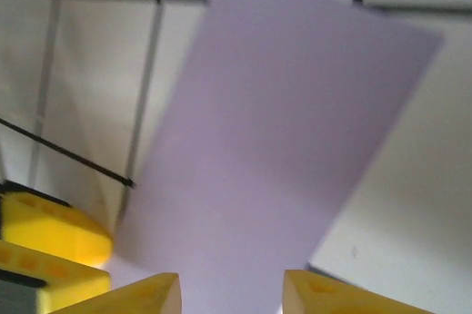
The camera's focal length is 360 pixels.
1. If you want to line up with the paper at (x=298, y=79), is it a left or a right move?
Right.
